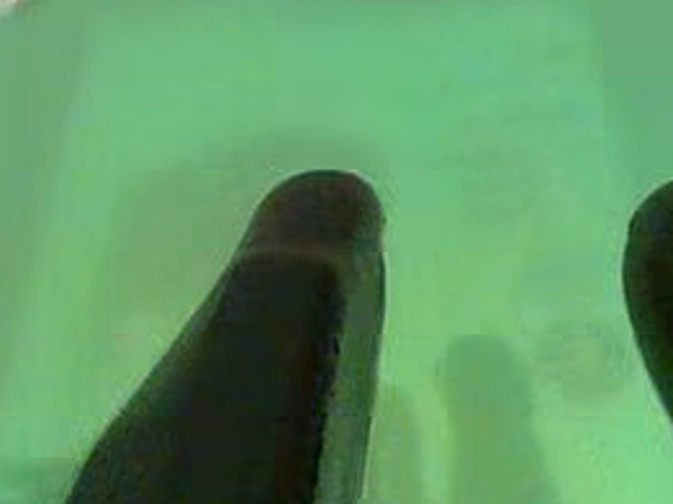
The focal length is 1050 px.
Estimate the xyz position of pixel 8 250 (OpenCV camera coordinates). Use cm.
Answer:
(-7.0, -0.1, 23.6)

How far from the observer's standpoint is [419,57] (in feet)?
0.831

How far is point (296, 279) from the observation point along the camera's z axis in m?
0.077

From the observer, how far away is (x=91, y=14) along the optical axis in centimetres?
27.7

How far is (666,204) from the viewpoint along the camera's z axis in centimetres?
9.7

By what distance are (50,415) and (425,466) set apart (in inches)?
2.86

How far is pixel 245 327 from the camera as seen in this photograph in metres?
0.072

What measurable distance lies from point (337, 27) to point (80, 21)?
6.8cm

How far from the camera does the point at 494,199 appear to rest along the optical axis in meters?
0.226

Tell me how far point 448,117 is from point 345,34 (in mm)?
38

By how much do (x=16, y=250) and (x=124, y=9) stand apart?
76 mm

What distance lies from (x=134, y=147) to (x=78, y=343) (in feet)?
0.169

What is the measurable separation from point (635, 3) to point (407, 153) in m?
0.073

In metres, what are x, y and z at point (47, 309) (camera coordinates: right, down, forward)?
(-0.059, 0.011, 0.225)

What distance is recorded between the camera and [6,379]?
0.711 ft

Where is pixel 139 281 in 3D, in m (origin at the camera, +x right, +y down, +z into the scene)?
(-0.040, 0.006, 0.227)

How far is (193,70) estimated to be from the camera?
10.26 inches

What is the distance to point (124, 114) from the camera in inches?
10.06
